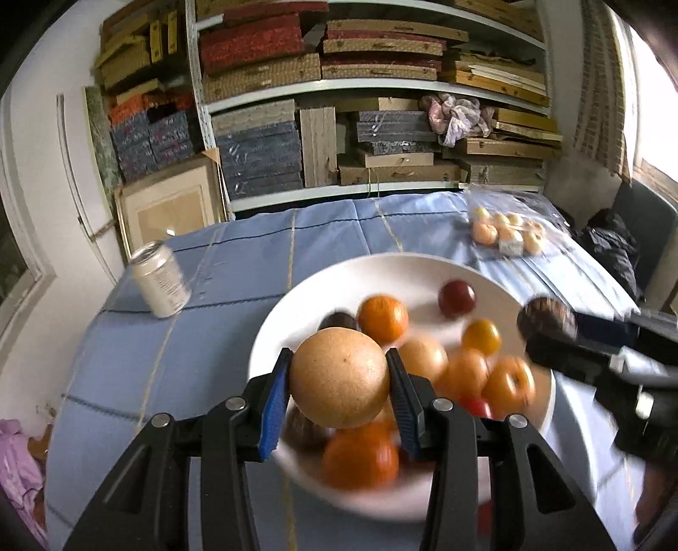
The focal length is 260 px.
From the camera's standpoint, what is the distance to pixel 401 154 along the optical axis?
3.538 ft

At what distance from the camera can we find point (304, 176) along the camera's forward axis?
1.145 m

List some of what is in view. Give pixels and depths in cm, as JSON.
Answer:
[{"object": "tan round fruit", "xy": [339, 377], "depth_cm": 9.3}]

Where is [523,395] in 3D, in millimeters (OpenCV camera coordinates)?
(130, 75, 139)

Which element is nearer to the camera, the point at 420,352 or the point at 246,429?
the point at 246,429

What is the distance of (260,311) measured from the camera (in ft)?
0.937

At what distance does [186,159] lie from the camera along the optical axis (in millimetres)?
975

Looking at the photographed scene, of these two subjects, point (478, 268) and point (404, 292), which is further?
point (478, 268)

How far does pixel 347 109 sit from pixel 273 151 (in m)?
0.405

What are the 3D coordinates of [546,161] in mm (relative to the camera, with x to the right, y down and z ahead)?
(1245, -768, 1058)

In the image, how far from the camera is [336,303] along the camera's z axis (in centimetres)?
26.5

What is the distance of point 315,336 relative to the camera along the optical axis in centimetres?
11.0

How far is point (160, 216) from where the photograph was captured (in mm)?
1000

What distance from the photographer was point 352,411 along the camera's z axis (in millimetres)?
92

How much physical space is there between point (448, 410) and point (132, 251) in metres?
1.512

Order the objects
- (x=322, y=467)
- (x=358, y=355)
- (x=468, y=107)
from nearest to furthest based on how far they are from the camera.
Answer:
(x=358, y=355) → (x=322, y=467) → (x=468, y=107)

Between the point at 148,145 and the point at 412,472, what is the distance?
1.557 m

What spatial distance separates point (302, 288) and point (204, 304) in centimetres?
14.7
